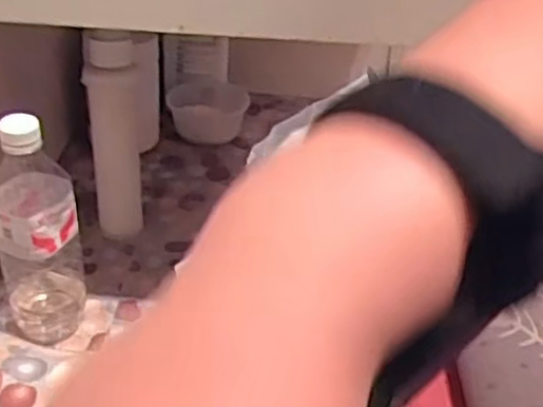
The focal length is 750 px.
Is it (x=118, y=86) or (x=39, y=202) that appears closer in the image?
(x=39, y=202)

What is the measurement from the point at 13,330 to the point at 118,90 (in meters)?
0.269

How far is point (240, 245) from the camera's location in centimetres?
17.3

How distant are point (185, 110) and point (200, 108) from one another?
0.075 feet

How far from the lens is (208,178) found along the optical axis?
1.031 metres

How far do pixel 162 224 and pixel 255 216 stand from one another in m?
0.762

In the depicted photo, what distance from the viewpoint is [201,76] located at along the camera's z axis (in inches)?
44.15

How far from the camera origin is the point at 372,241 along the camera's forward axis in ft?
0.544

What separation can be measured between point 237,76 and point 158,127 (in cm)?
14.6

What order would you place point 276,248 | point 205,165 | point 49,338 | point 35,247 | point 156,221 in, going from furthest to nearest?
point 205,165, point 156,221, point 49,338, point 35,247, point 276,248

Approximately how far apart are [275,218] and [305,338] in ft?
0.097

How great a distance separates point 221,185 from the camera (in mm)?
1026

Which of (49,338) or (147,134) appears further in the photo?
(147,134)

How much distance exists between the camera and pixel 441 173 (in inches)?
6.58

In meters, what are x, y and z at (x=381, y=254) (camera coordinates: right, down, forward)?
(0.024, 0.011, 0.165)

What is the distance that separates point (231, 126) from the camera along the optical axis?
1093 mm

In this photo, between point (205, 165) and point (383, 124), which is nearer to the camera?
point (383, 124)

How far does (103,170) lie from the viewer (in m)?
0.886

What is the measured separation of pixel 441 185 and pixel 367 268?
0.025 metres

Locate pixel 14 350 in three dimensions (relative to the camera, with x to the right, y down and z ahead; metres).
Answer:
(-0.249, 0.142, 0.721)

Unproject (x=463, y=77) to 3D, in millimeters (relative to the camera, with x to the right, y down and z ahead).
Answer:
(45, -30, 180)

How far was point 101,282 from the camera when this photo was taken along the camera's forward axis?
0.809m

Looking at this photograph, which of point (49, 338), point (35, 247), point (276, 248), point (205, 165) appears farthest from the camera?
point (205, 165)
